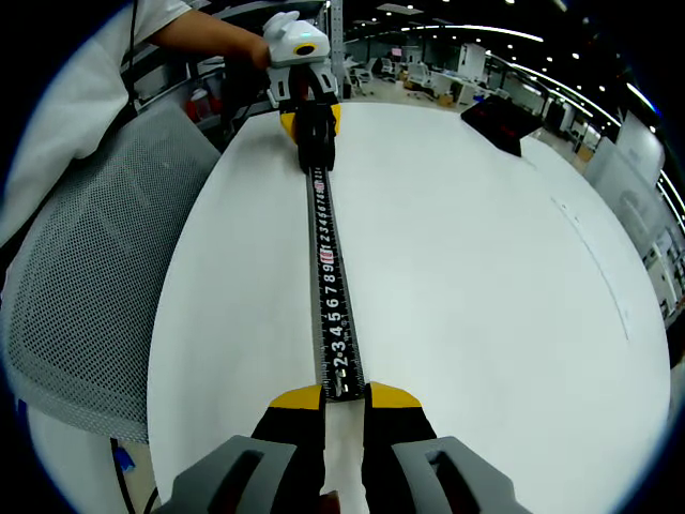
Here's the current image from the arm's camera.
> How far is the case seen at (316, 129) from me, looking through this camera in metres? Tell me briefly.
About 0.235m from the camera.
> what depth is the blade seen at (330, 311) at
(in metres) Tell me briefly.
The camera is 0.148m from the blade seen at (330, 311).
> Let me know the depth of pixel (358, 170). (in metres) Tell me briefly.
I'd estimate 0.257m.
